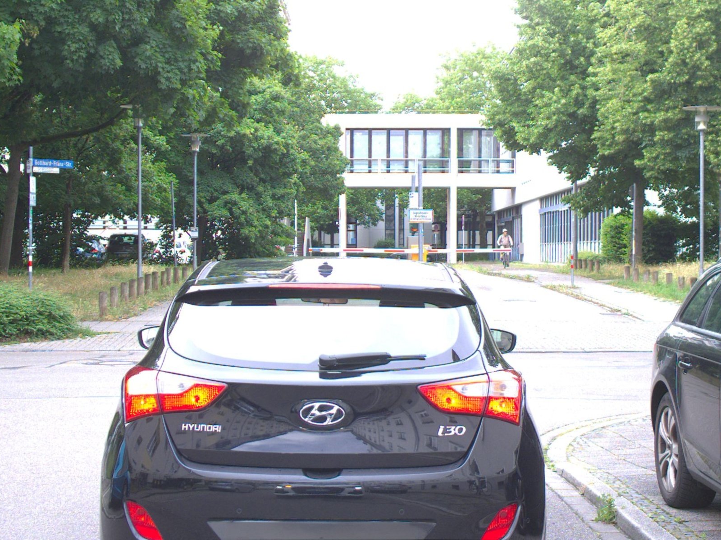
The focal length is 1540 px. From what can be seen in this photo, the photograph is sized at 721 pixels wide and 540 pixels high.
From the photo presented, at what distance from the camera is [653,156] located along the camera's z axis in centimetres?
4827

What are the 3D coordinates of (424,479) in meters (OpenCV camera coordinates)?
(0.23, 0.75, 5.60)

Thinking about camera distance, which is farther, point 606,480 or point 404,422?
point 606,480

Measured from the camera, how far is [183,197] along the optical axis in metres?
54.6

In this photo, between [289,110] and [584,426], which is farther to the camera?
[289,110]

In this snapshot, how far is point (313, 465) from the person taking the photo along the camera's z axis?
18.5ft

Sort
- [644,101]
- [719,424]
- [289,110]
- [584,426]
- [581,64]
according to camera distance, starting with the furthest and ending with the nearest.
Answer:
[289,110] > [581,64] > [644,101] > [584,426] > [719,424]

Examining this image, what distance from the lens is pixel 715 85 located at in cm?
4189

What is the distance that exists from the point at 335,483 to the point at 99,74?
26688 millimetres

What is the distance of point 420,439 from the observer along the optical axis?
18.4ft

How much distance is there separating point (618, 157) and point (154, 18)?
82.0ft

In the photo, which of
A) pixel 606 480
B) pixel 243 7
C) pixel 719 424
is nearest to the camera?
pixel 719 424

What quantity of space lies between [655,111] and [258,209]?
18284 mm

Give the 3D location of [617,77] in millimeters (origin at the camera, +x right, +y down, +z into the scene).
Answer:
(7196, -5384, 43343)

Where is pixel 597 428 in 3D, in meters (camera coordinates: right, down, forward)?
(2.07, 1.37, 13.50)

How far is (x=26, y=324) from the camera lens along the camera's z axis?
2442 centimetres

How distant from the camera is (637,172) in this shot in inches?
2012

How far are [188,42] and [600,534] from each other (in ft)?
76.0

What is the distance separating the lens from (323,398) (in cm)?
557

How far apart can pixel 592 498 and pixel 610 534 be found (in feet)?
3.89

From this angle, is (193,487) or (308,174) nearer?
(193,487)

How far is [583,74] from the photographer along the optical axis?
158 ft

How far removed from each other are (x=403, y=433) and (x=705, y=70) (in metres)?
38.0
